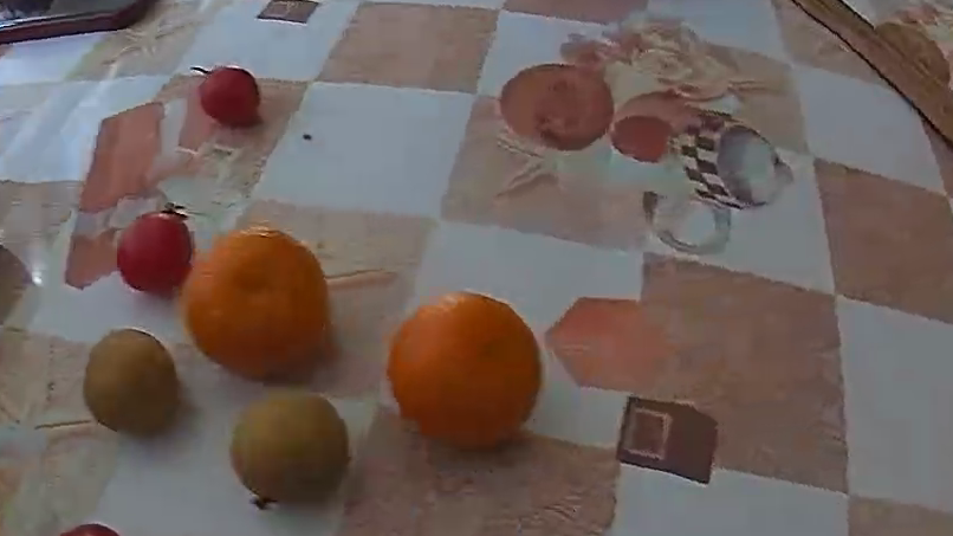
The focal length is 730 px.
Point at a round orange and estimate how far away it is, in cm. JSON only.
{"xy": [254, 307], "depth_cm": 17.2}
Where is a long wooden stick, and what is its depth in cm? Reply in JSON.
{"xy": [898, 56], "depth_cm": 23.5}
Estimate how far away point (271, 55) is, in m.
0.277
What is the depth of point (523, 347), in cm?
16.1
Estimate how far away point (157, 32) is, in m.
0.303
